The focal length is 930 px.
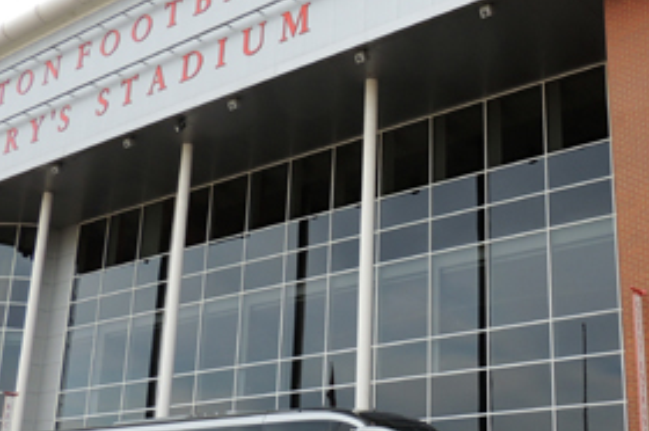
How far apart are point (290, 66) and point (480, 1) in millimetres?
5086

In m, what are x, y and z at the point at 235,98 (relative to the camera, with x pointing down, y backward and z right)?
(-2.84, -23.06, -2.12)

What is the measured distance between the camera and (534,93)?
21340 millimetres

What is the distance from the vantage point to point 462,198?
71.3 ft

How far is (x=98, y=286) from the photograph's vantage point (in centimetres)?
3119

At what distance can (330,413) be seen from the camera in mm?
16096

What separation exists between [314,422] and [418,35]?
854 cm

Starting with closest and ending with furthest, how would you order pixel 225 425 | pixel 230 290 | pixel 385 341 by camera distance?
pixel 225 425 < pixel 385 341 < pixel 230 290

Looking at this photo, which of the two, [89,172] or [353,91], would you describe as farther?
[89,172]

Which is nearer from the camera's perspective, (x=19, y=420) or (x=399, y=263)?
(x=399, y=263)

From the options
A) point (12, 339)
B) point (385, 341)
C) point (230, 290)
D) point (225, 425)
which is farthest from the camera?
point (12, 339)

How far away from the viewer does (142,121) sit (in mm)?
24835

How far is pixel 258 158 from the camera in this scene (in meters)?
26.8

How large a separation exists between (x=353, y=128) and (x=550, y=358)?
869 cm

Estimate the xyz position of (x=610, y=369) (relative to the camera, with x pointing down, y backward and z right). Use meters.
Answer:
(3.02, -17.75, 5.59)

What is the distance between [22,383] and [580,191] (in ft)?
58.2

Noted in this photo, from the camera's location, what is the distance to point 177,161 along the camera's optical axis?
27.2 meters

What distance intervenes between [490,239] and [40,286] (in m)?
16.5

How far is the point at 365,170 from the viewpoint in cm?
2115

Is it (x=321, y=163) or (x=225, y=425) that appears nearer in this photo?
(x=225, y=425)

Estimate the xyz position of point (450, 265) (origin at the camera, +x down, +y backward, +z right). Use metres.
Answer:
(1.15, -21.35, 2.92)

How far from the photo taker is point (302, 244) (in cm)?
2514

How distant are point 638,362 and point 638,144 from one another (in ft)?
13.2
